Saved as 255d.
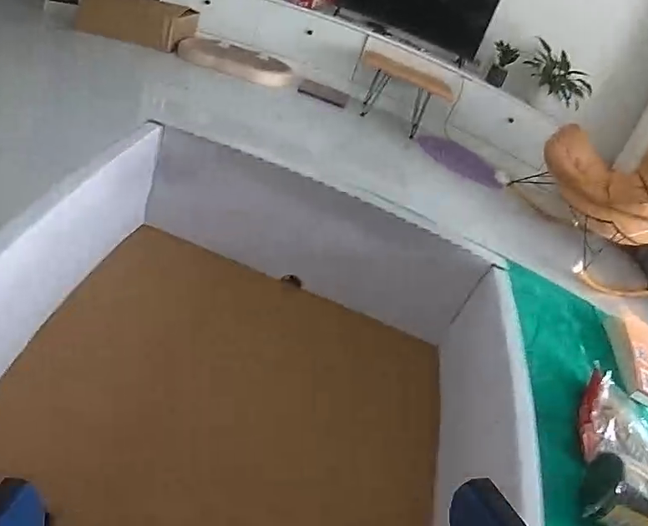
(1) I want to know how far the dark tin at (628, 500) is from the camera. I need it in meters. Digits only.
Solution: 0.33
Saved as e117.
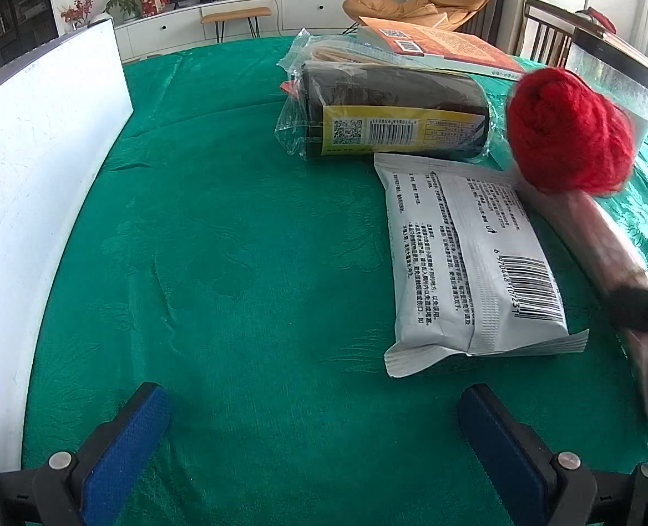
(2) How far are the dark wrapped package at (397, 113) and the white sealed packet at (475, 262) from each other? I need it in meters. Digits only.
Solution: 0.10
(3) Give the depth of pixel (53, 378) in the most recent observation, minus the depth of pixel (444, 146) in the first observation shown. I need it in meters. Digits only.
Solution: -2.69
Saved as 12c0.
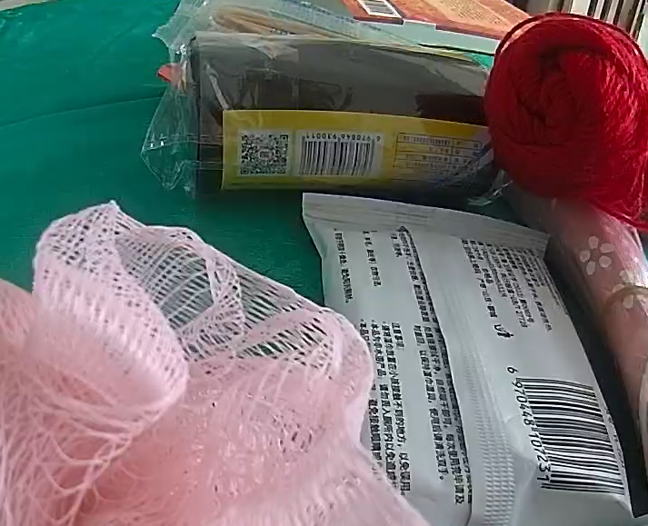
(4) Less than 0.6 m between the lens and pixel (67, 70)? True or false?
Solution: True
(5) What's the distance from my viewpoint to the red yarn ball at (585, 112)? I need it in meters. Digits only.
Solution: 0.15
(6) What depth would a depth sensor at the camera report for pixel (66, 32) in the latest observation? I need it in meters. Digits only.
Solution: 0.36
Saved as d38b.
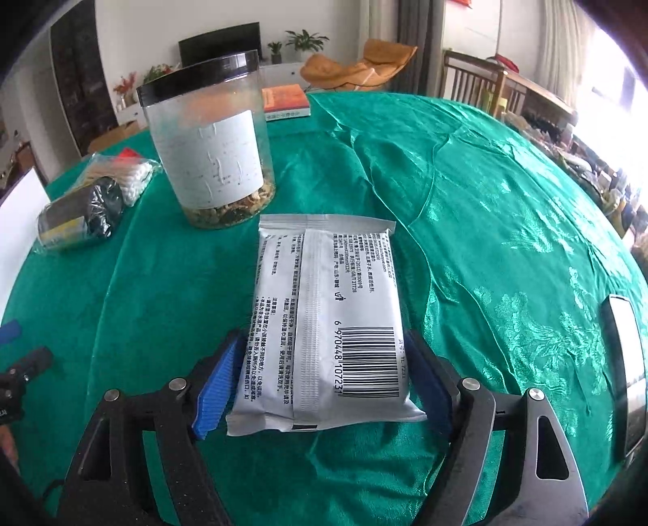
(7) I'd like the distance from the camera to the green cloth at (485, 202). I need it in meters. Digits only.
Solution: 0.21
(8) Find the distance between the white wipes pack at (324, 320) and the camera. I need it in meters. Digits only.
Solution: 0.11
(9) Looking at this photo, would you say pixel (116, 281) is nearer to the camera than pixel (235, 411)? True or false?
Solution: False
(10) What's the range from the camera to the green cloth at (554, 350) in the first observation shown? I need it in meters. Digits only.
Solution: 0.52
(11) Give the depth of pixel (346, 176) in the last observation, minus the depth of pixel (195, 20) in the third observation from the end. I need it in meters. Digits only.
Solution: -1.85
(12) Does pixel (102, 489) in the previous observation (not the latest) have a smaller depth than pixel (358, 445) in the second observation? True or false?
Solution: True
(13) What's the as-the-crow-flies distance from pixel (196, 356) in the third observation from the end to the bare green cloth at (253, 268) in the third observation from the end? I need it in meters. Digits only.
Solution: 0.05
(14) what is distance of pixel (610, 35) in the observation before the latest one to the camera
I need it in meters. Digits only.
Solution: 0.15
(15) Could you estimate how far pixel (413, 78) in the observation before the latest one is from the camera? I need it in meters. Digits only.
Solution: 0.20
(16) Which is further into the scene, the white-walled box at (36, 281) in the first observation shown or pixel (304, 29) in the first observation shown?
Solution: pixel (304, 29) in the first observation shown
